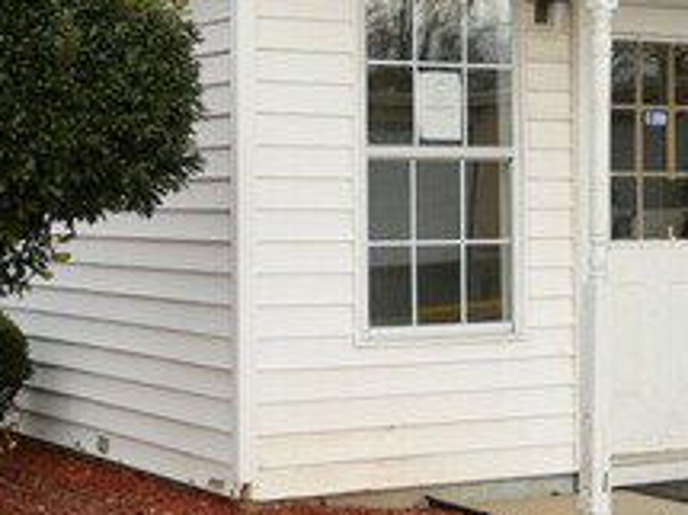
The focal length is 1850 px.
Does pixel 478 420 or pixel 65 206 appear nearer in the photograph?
pixel 65 206

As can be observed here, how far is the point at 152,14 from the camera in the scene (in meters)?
6.86

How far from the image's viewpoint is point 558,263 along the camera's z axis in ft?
27.5

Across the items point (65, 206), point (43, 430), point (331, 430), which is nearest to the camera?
point (65, 206)

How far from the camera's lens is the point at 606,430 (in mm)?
7247

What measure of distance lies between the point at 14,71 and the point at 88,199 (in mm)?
581

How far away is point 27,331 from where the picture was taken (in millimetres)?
10162

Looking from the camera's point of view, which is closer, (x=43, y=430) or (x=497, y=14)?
(x=497, y=14)

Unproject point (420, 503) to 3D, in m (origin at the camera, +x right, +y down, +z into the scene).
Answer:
(0.34, 1.07, 8.12)

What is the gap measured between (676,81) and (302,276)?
2174mm

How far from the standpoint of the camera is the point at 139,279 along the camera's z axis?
8831mm

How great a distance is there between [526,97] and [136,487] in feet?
8.23

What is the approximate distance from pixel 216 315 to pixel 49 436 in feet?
7.18

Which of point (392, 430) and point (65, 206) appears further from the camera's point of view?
point (392, 430)

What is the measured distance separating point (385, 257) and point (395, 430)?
0.75m

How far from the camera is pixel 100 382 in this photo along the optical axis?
30.5 ft

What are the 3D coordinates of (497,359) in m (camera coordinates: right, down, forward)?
(0.69, 0.46, 8.27)

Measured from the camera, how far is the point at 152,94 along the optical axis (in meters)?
6.78

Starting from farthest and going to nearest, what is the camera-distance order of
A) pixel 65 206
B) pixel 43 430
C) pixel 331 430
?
pixel 43 430 > pixel 331 430 > pixel 65 206

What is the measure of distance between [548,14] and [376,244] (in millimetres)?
1325

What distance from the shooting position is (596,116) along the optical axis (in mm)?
7180

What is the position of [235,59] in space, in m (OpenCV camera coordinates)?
(-0.46, -0.83, 7.75)

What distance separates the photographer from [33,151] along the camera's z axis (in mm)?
6499
